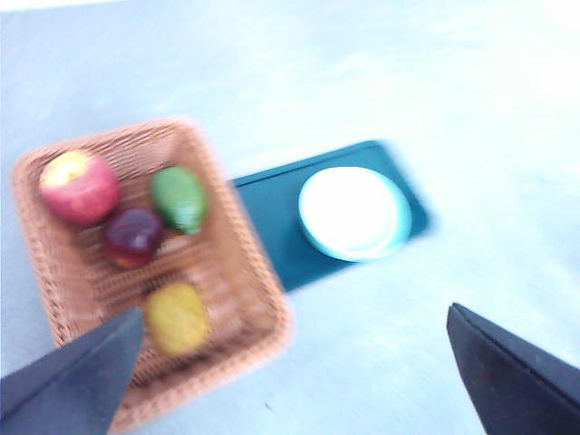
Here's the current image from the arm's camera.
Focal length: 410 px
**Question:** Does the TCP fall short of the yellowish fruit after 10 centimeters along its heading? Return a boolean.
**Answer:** True

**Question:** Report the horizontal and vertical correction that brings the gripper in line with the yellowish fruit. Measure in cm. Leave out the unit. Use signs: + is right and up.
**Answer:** -11.2, -15.1

